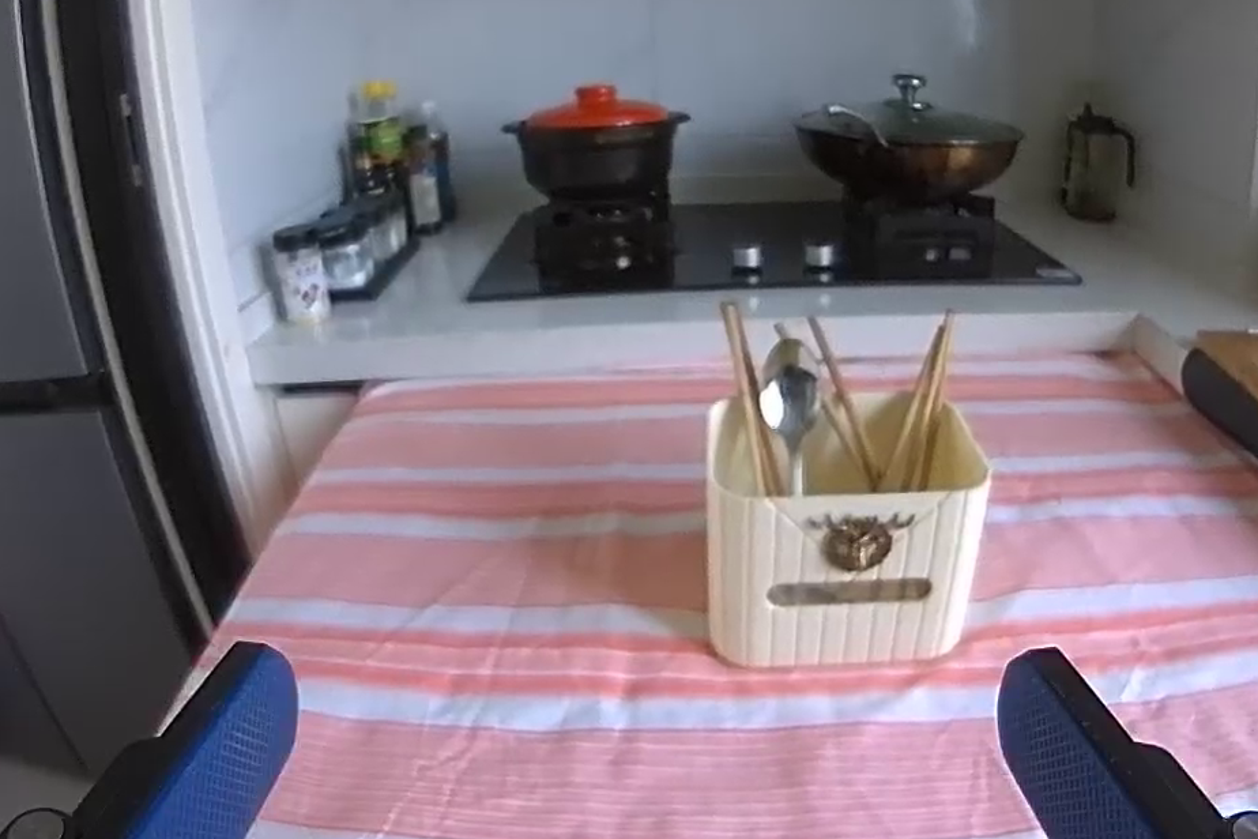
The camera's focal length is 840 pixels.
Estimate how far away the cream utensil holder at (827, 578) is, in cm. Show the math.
Physical size ≈ 15.7 cm
Edges: (708, 532), (981, 537)
Size in pixels = √((981 − 708)² + (537 − 532)²) = 273 px
Distance from the camera = focal length × physical size / size in pixels = 840 × 15.7 / 273 = 48.3 cm
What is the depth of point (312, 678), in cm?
49.5
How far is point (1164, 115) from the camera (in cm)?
104.7
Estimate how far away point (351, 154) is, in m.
1.214
